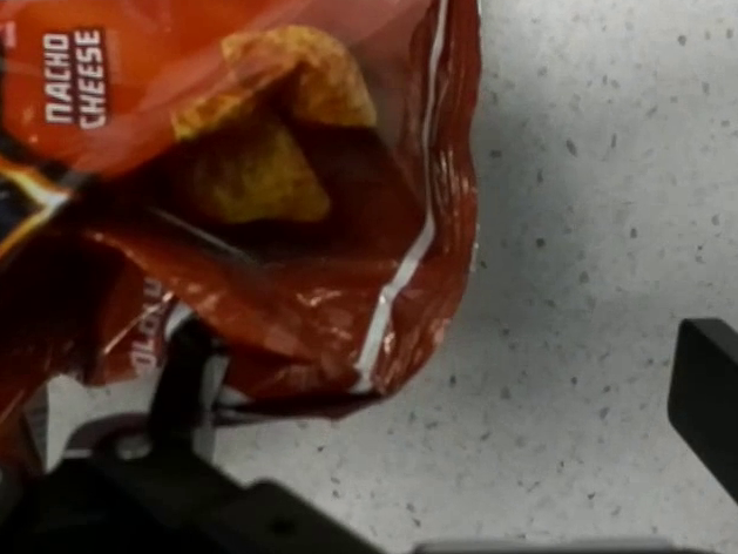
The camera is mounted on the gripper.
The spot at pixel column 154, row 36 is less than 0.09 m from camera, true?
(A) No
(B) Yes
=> A
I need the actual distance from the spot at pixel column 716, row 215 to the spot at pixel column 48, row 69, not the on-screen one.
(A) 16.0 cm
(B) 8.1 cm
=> A
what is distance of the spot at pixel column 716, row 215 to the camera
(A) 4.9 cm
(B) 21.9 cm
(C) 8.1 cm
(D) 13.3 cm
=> B
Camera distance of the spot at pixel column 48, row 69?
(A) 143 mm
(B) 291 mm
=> A
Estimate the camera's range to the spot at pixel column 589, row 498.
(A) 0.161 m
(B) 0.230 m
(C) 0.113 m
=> B
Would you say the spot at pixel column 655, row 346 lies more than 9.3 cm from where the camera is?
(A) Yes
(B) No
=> A
